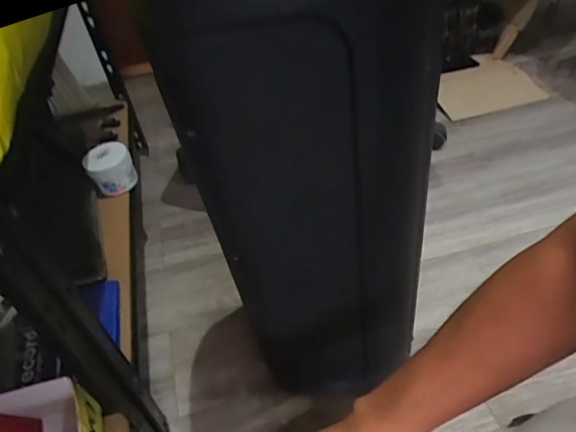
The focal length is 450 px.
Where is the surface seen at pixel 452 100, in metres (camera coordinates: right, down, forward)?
(0.404, -0.284, 1.105)

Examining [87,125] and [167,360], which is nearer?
[167,360]

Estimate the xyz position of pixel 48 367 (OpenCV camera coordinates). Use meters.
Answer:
(-0.284, 0.180, 0.533)

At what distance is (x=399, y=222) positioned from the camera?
465 millimetres

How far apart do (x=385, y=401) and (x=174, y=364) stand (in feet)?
1.40

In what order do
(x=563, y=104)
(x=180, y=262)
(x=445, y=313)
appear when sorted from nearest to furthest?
(x=445, y=313) < (x=180, y=262) < (x=563, y=104)

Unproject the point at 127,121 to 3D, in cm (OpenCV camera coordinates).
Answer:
(-32.6, -19.2, 91.2)

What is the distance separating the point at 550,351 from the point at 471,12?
3.931 ft

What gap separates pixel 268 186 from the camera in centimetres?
40.5

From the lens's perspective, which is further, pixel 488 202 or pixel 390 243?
pixel 488 202

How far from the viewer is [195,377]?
27.79 inches

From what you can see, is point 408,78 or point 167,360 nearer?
point 408,78

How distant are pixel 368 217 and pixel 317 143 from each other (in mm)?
112

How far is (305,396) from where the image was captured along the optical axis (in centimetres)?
66.8

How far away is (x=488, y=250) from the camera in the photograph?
2.799 ft

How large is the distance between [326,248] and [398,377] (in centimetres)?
14.2

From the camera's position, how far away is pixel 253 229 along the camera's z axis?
430mm

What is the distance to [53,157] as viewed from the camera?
0.76 m

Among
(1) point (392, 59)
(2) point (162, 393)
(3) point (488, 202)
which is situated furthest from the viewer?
(3) point (488, 202)

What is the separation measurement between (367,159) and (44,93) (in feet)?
2.21

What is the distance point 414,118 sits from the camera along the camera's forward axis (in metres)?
0.37

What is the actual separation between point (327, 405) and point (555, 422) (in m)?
0.36

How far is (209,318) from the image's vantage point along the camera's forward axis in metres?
0.78
